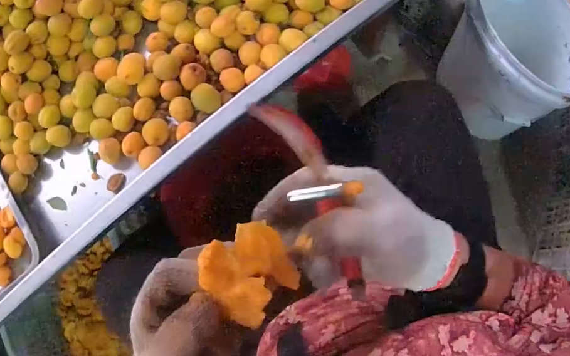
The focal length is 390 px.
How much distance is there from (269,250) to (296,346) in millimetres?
188

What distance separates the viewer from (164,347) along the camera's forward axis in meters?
0.200

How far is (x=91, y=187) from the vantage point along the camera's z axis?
51.0 cm

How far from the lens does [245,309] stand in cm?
22.2

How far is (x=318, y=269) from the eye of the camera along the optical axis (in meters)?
0.280

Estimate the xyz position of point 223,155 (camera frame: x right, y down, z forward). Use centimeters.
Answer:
(-10.7, -4.0, 67.2)

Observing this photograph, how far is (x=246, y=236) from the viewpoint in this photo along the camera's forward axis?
225 mm

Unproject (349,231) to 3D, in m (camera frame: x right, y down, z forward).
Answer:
(0.038, 0.030, 0.221)

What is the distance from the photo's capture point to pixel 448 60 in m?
0.885

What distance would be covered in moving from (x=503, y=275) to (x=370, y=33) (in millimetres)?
839

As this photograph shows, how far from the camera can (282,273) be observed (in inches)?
9.59

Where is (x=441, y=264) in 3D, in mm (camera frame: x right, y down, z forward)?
(116, 59, 259)

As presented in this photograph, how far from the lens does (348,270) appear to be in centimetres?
29.4

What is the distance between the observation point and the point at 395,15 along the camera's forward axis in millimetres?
926
